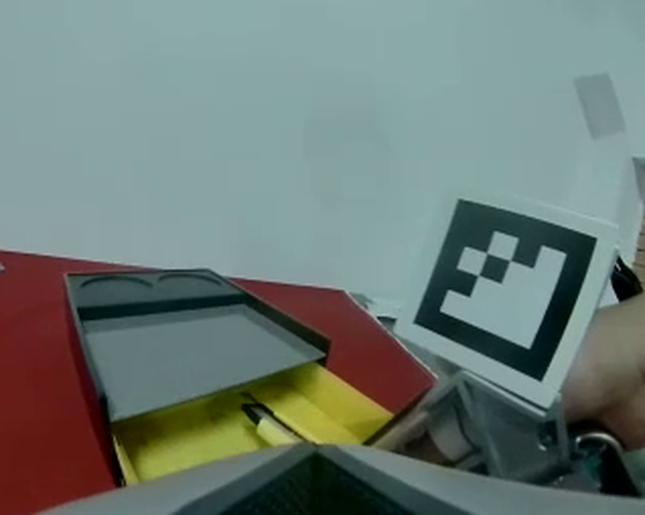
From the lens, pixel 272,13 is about 0.605 m away.
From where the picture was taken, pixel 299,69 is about 0.648 m away.
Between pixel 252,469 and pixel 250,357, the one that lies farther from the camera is pixel 250,357.
